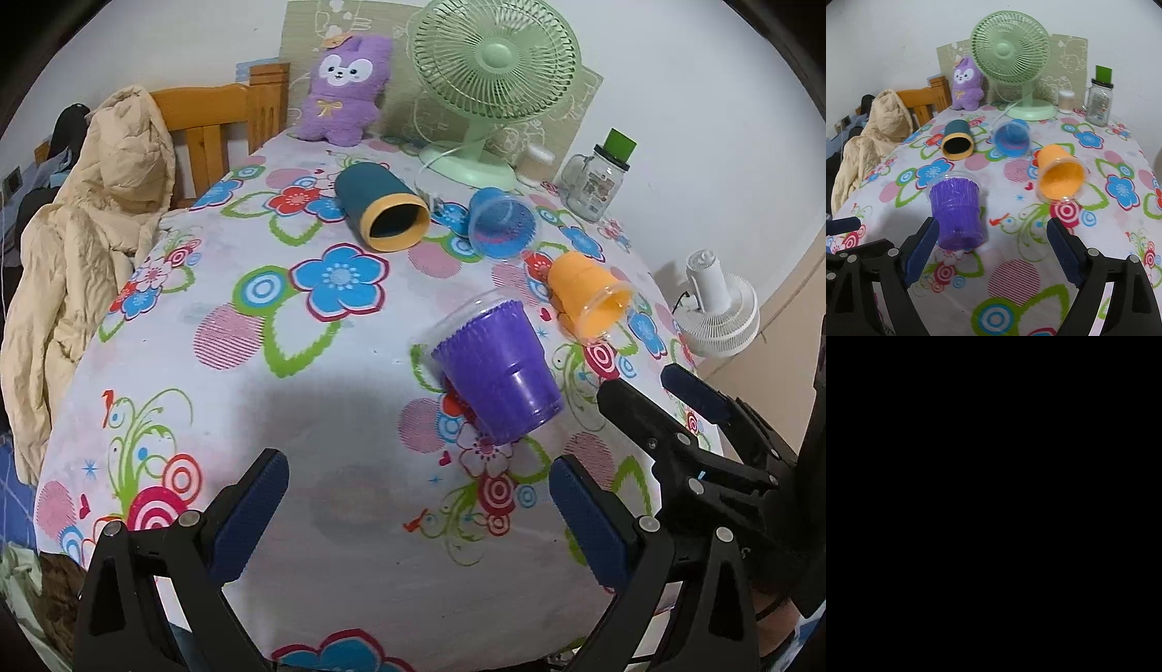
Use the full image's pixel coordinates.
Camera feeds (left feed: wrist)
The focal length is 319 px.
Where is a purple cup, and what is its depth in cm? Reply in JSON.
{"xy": [494, 373], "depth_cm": 17.5}
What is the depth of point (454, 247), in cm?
31.9
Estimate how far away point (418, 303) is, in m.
0.262
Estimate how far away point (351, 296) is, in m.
0.251
